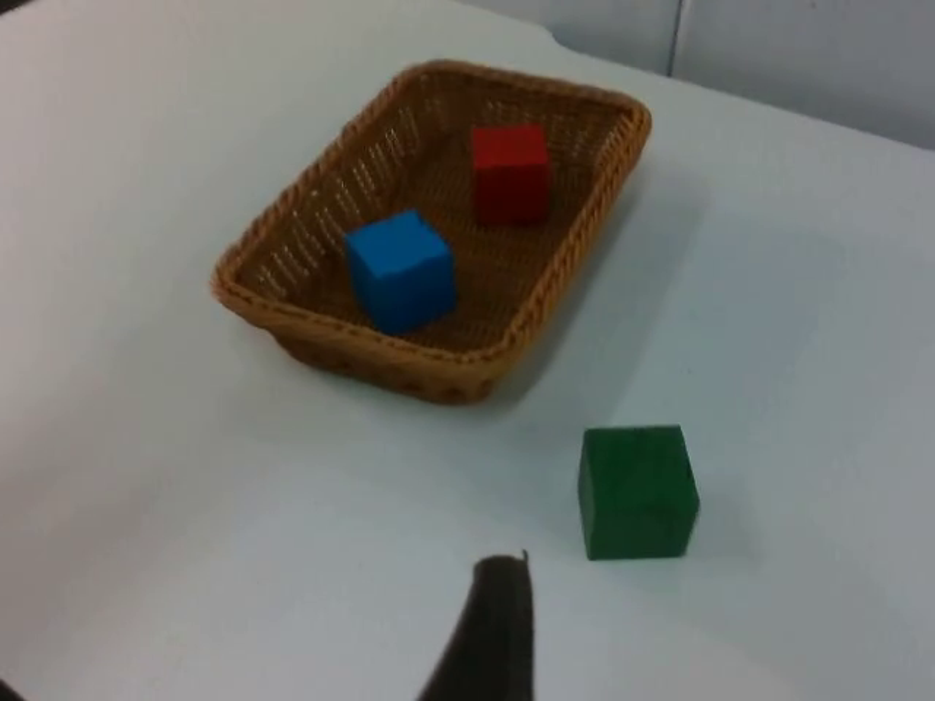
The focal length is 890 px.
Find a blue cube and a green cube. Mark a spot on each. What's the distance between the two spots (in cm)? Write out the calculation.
Blue cube: pixel (398, 269), depth: about 51.9 cm
Green cube: pixel (639, 492), depth: about 41.8 cm
Offset in the image plane: about 16.8 cm
Depth offset = 51.9 - 41.8 = 10.1 cm
Straight-line distance = sqrt(offset in the image plane^2 + depth offset^2) = sqrt(16.8^2 + 10.1^2) = 19.6 cm
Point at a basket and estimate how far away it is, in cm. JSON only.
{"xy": [382, 367], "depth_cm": 50.1}
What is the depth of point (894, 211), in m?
0.636
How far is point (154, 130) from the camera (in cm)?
74.7
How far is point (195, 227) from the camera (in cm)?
65.4
